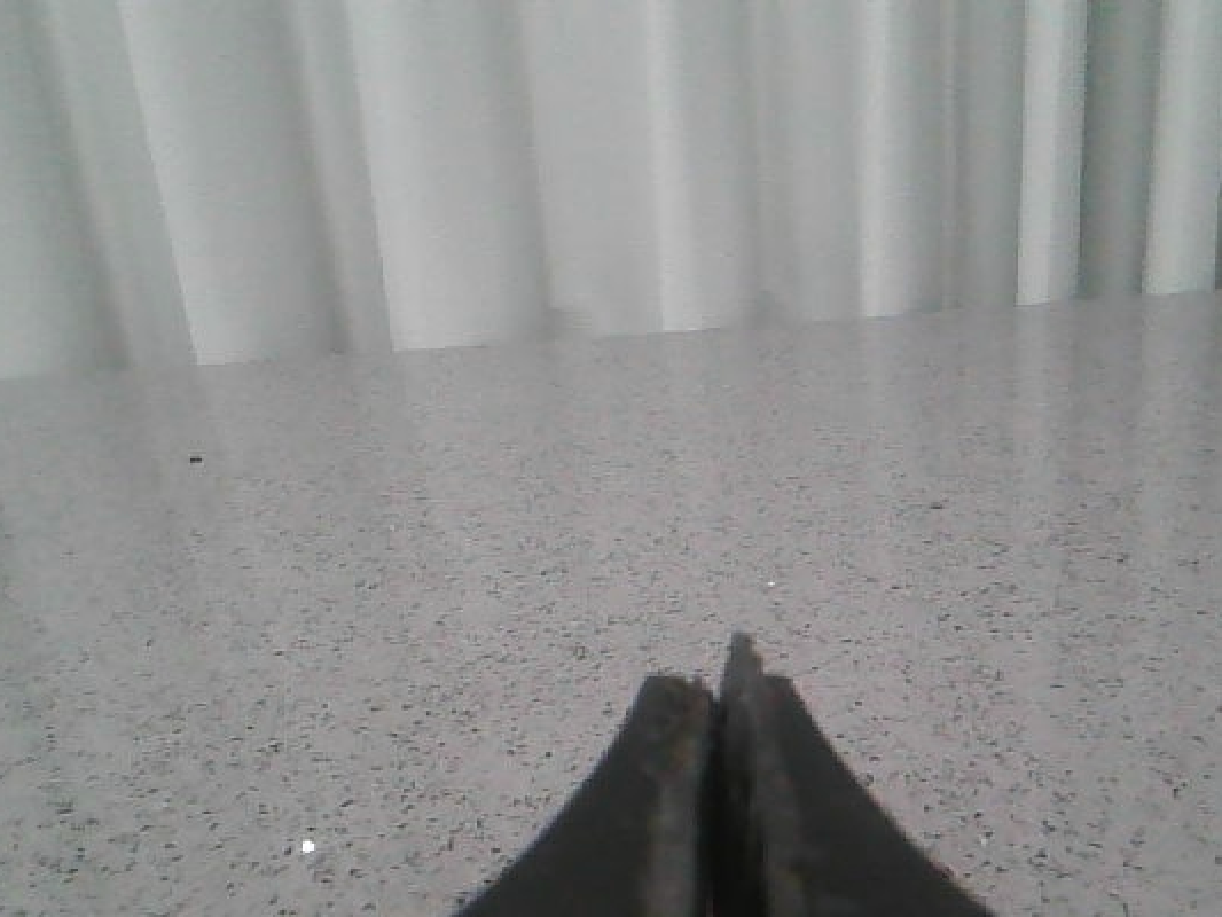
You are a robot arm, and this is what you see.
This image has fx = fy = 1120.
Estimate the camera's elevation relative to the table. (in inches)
6.4
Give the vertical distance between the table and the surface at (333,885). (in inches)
0.0
